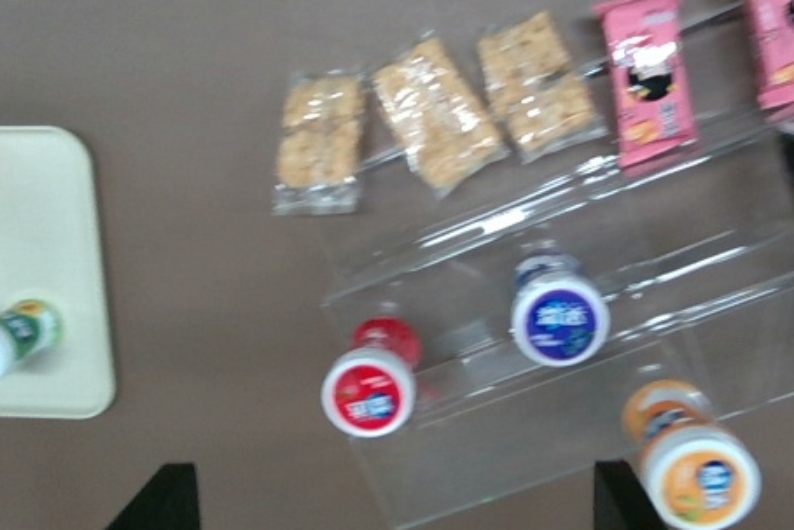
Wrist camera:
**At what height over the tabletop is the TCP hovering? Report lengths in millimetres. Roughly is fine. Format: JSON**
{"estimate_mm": 415}

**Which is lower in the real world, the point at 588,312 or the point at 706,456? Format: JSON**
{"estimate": "point at 588,312"}

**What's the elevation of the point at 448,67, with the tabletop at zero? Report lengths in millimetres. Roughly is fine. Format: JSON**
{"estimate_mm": 30}

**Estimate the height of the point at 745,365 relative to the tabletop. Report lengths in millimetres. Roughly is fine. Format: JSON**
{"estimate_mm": 0}

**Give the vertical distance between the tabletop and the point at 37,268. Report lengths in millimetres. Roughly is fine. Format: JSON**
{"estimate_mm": 0}

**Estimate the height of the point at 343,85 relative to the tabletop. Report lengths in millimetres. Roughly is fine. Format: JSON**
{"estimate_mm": 21}

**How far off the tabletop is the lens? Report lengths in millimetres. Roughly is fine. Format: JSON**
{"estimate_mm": 555}

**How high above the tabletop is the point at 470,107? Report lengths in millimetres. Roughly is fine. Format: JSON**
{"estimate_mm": 43}

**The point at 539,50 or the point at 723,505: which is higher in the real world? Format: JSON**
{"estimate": "point at 723,505"}

